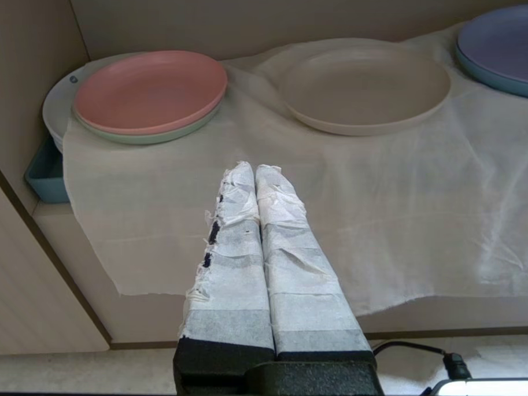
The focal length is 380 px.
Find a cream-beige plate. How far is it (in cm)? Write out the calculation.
Location: (364, 91)
Opposite edges: (277, 94), (450, 83)
Span in pixels = √((450 - 277)² + (94 - 83)²) = 173 px
True span ≈ 20.7 cm
Distance from the camera = focal length · true span / span in pixels = 380 · 20.7 / 173 = 45.5 cm
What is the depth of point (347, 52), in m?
0.532
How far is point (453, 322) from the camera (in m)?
0.659
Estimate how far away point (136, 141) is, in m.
0.434
